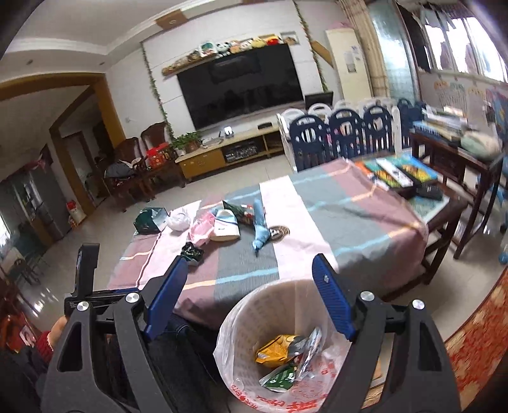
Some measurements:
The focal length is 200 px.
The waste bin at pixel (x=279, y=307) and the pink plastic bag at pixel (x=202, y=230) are 0.30 m apart.
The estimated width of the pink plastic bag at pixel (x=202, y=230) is 0.06 m.
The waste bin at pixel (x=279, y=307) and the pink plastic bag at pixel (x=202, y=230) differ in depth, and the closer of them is the waste bin.
